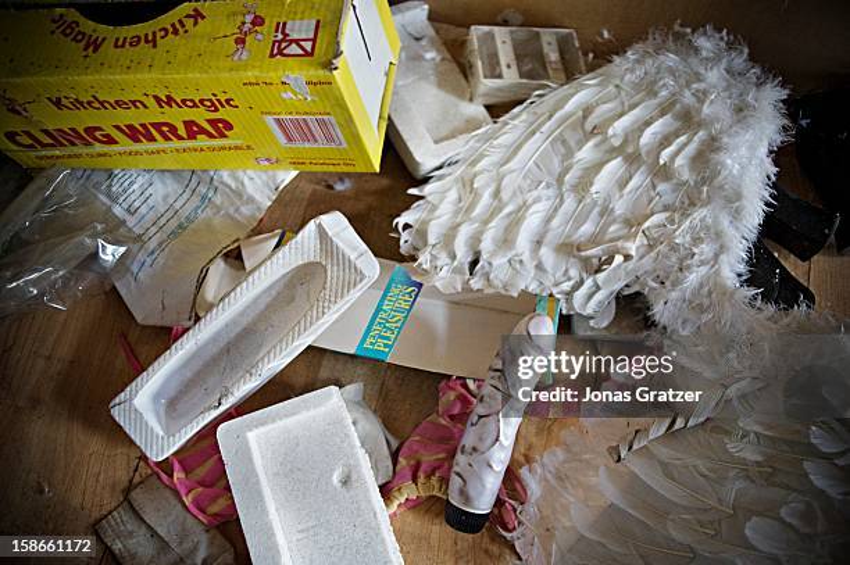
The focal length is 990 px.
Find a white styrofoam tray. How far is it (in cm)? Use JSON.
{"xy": [246, 335], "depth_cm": 77.0}
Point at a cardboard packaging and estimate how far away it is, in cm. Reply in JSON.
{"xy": [432, 328], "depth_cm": 80.0}
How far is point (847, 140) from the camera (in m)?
0.804
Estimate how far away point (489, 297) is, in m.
0.800
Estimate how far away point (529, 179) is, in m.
0.785
